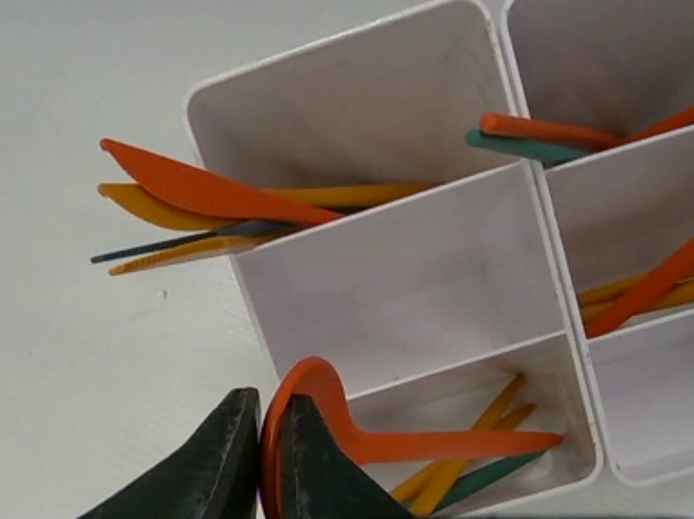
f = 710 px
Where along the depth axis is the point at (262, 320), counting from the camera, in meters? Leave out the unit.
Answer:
0.232
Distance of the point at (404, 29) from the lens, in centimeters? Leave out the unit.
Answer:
21.9
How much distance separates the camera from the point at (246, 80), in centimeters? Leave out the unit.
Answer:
21.7
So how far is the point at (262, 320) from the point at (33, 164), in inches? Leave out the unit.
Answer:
8.0
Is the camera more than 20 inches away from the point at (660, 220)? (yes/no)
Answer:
No
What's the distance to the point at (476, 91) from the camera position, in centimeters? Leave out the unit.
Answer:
23.9
